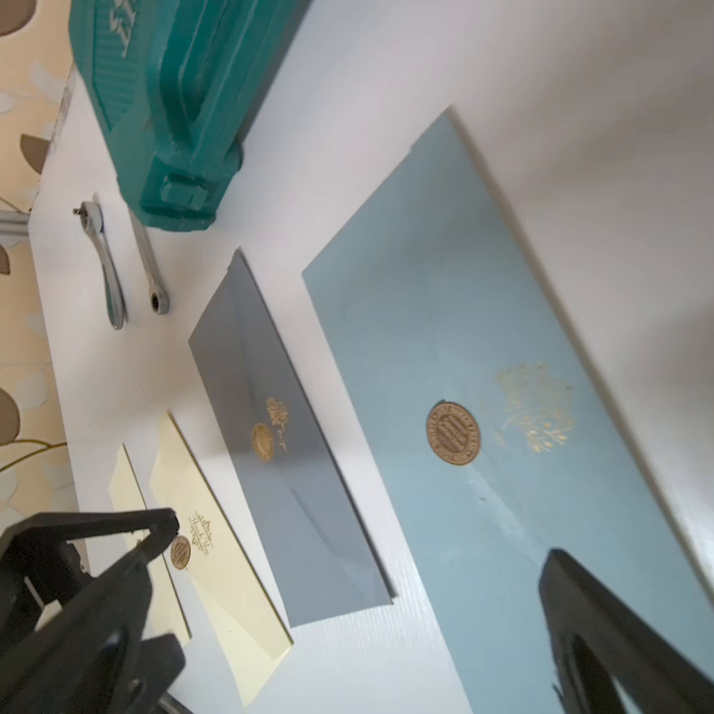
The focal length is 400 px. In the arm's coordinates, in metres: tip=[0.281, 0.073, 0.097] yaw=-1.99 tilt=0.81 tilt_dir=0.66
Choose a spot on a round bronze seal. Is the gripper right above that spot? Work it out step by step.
Round bronze seal: pixel (451, 425)
Where the gripper would land: (497, 463)
Offset right in the picture ≈ -0.021 m
Offset up in the picture ≈ 0.012 m
Picture right, in the arm's axes = (cos(yaw), sin(yaw)) = (cos(-1.99), sin(-1.99)) = (-0.407, -0.913)
Picture up, in the arm's axes = (-sin(yaw), cos(yaw)) = (0.913, -0.407)
Move = offset right * picture right + offset up * picture up = -0.021 * (-0.407, -0.913) + 0.012 * (0.913, -0.407) = (0.020, 0.014) m
Goal = tip + move = (0.281, 0.073) + (0.020, 0.014) = (0.301, 0.087) m
Distance to move = sqrt(0.020^2 + 0.014^2) = 0.024 m
Lined up (within 0.02 m)? 0.024 >= 0.02, so no
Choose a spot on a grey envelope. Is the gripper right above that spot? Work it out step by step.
Grey envelope: pixel (324, 566)
Where the gripper would land: (497, 463)
Offset right in the picture ≈ -0.103 m
Offset up in the picture ≈ -0.090 m
Picture right, in the arm's axes = (cos(yaw), sin(yaw)) = (cos(-1.99), sin(-1.99)) = (-0.407, -0.913)
Picture up, in the arm's axes = (-sin(yaw), cos(yaw)) = (0.913, -0.407)
Move = offset right * picture right + offset up * picture up = -0.103 * (-0.407, -0.913) + (-0.090) * (0.913, -0.407) = (-0.040, 0.131) m
Goal = tip + move = (0.281, 0.073) + (-0.040, 0.131) = (0.241, 0.204) m
Distance to move = sqrt((-0.040)^2 + 0.131^2) = 0.137 m
Lined up (within 0.02 m)? 0.137 >= 0.02, so no
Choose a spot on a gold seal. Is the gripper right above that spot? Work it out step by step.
Gold seal: pixel (260, 435)
Where the gripper would land: (497, 463)
Offset right in the picture ≈ -0.166 m
Offset up in the picture ≈ -0.026 m, after correcting for the viewing angle (in raw pixels, the point is above the landing spot)
Picture right, in the arm's axes = (cos(yaw), sin(yaw)) = (cos(-1.99), sin(-1.99)) = (-0.407, -0.913)
Picture up, in the arm's axes = (-sin(yaw), cos(yaw)) = (0.913, -0.407)
Move = offset right * picture right + offset up * picture up = -0.166 * (-0.407, -0.913) + (-0.026) * (0.913, -0.407) = (0.044, 0.162) m
Goal = tip + move = (0.281, 0.073) + (0.044, 0.162) = (0.325, 0.235) m
Distance to move = sqrt(0.044^2 + 0.162^2) = 0.168 m
Lined up (within 0.02 m)? 0.168 >= 0.02, so no
